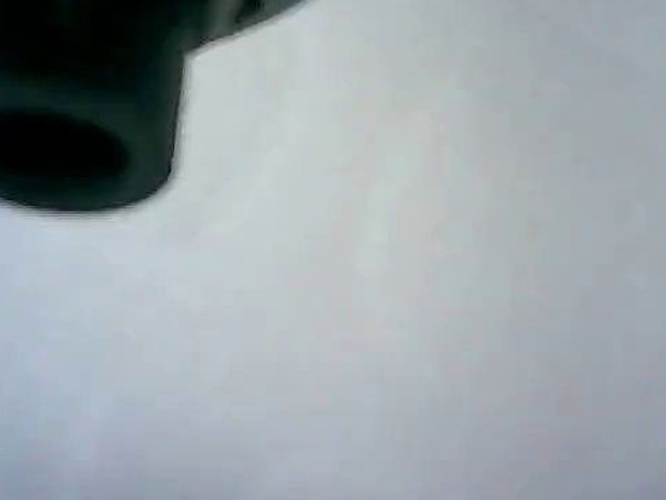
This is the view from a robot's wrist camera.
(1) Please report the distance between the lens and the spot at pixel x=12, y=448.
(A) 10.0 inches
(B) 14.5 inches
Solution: (A) 10.0 inches
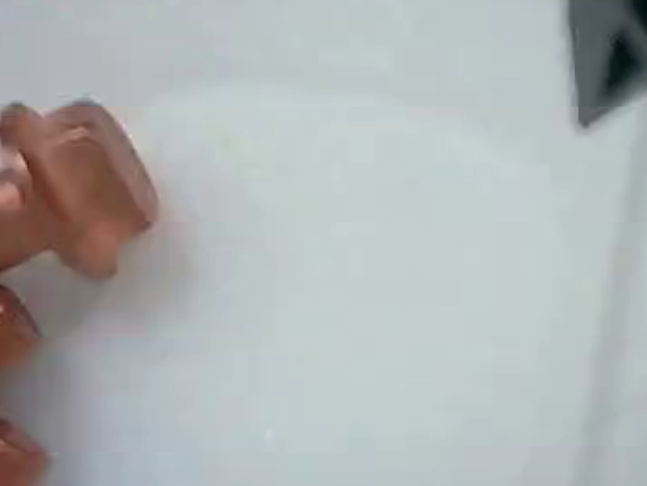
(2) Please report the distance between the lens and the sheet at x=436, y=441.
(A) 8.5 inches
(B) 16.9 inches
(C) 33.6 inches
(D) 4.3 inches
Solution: (A) 8.5 inches
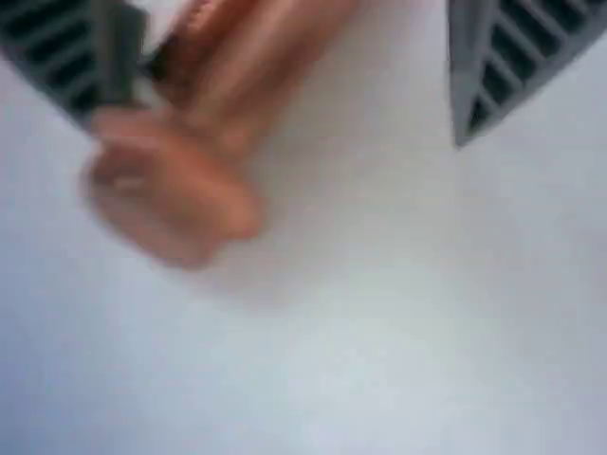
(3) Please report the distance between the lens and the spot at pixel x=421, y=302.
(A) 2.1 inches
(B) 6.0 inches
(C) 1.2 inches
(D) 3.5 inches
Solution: (B) 6.0 inches
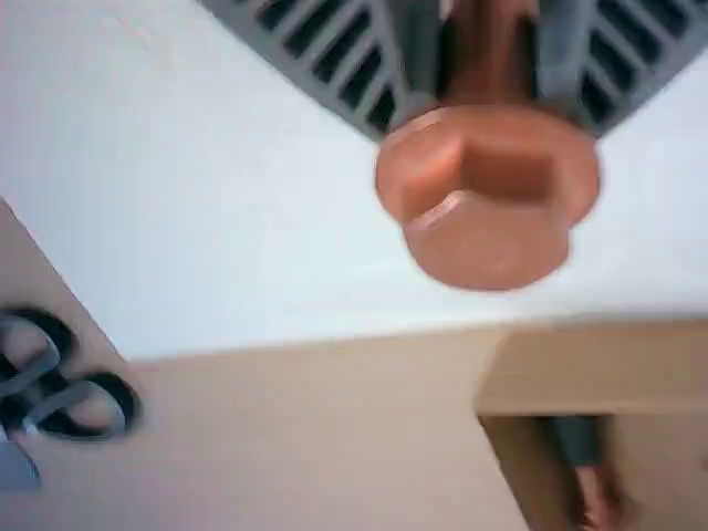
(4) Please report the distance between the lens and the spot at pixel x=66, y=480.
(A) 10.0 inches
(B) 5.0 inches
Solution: (A) 10.0 inches
